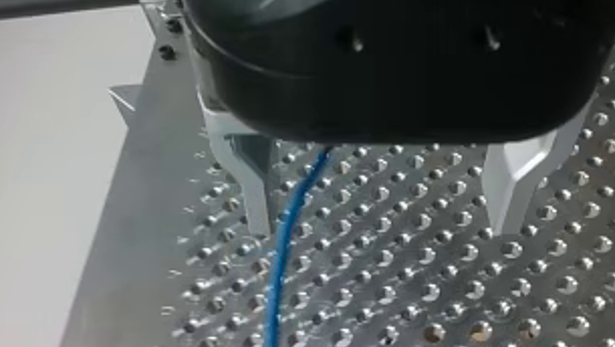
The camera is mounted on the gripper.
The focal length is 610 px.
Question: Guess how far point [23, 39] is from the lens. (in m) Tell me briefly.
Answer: In this image, the depth of point [23, 39] is roughly 1.719m.

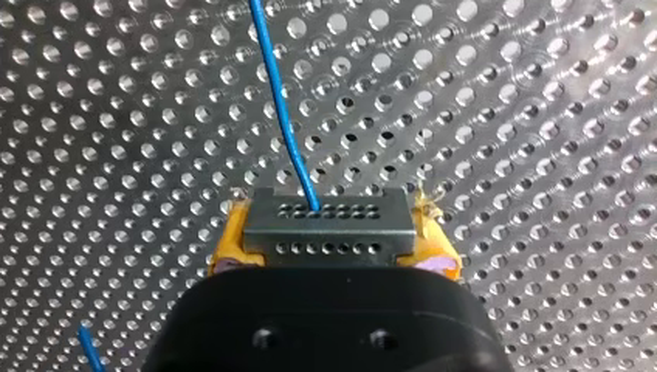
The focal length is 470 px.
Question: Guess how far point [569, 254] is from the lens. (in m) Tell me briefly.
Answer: In this image, the depth of point [569, 254] is roughly 0.285m.

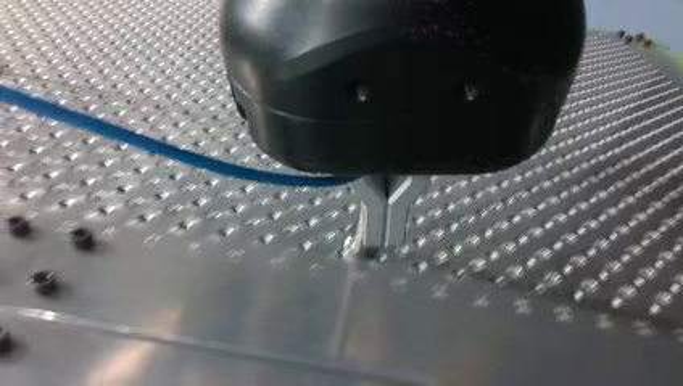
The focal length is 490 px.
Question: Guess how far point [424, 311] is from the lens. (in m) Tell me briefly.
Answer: In this image, the depth of point [424, 311] is roughly 0.224m.

